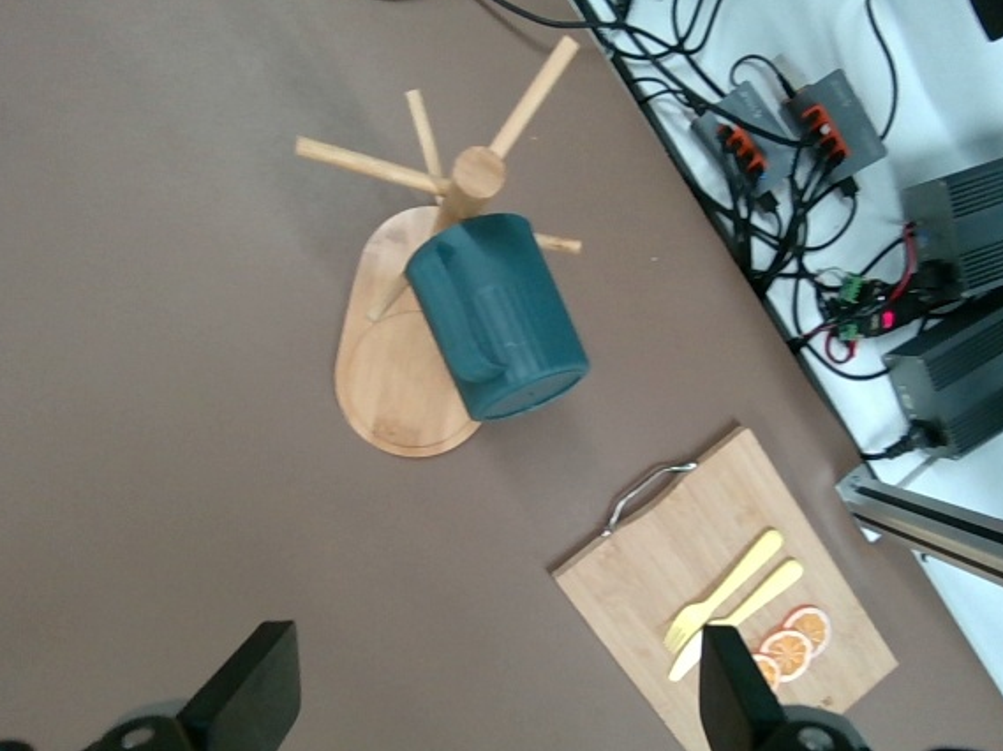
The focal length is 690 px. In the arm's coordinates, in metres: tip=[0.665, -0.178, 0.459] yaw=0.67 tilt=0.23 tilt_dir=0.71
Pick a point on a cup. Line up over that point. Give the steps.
Cup: pixel (497, 314)
Going straight down, the gripper lands at: (411, 439)
Gap right in the image ≈ 0.035 m
Gap up in the image ≈ 0.094 m
Image right, in the arm's axes = (cos(yaw), sin(yaw)) = (cos(0.67), sin(0.67)) = (0.784, 0.621)
Image up, in the arm's axes = (-sin(yaw), cos(yaw)) = (-0.621, 0.784)
Move = gap right × image right + gap up × image up = 0.035 × (0.784, 0.621) + 0.094 × (-0.621, 0.784) = (-0.031, 0.095) m
New position = tip + move = (0.665, -0.178) + (-0.031, 0.095) = (0.634, -0.083) m
Length of the move = √((-0.031)² + 0.095²) = 0.100 m
Lined up before the move (within 0.02 m)? 0.100 ≥ 0.02, so no
